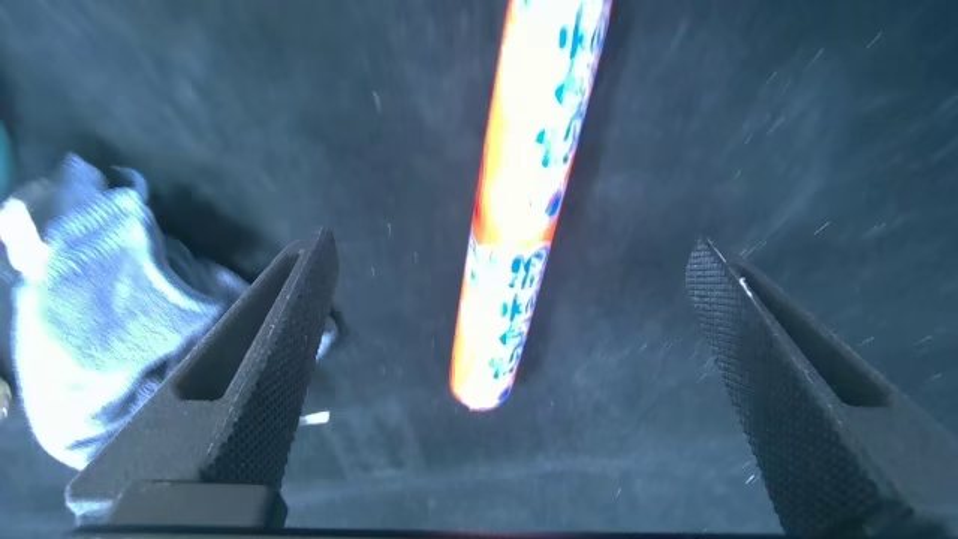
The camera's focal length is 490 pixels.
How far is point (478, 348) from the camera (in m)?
0.186
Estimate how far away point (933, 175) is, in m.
0.148
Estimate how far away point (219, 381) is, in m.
0.087
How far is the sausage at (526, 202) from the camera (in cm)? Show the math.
Physical span ≈ 2.7 cm
Edge pixels: (476, 193), (560, 208)
Span in pixels = √((560 − 476)² + (208 − 193)²) = 85 px
Distance = focal length × physical span ÷ span in pixels = 490 × 2.7 ÷ 85 = 15.6 cm
